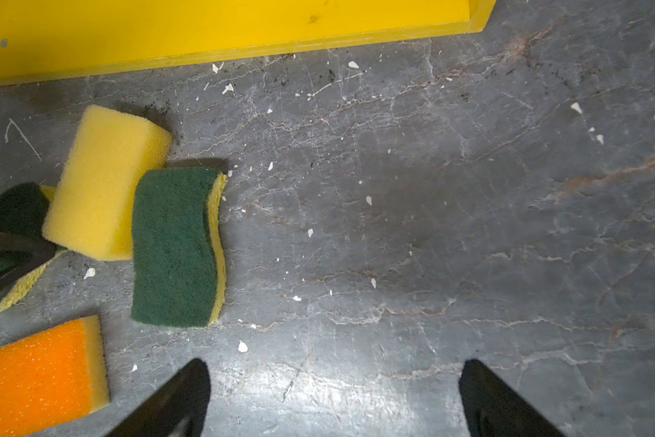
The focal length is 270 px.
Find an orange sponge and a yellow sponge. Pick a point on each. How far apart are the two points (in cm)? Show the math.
Orange sponge: at (39, 383), depth ≈ 21.9 cm
Yellow sponge: at (120, 145), depth ≈ 22.4 cm
Gap in the image plane ≈ 19.0 cm
Depth gap = 22.4 − 21.9 = 0.5 cm
Total distance = √(gap in the image plane² + depth gap²) = √(19.0² + 0.5²) = 19.0 cm
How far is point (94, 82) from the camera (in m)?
0.274
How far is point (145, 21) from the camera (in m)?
0.256
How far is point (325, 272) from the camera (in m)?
0.206
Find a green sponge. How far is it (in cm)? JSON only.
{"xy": [177, 247], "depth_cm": 20.4}
